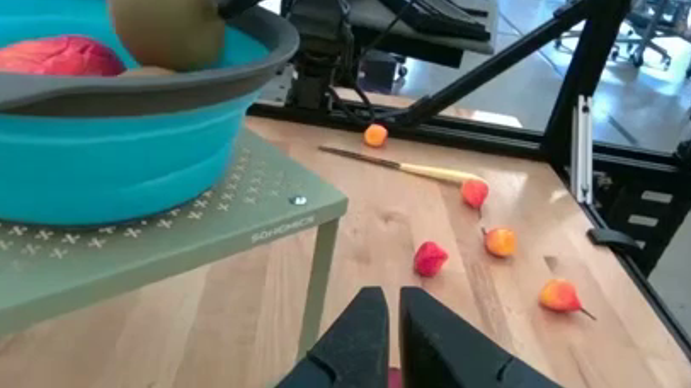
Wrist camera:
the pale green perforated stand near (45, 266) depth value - 8.5 in.
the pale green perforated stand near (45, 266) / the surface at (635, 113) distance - 165.6 in.
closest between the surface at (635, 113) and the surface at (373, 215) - The surface at (373, 215).
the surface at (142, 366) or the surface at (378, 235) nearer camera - The surface at (142, 366).
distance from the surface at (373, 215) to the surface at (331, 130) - 8.7 in.
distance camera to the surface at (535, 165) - 31.7 in.
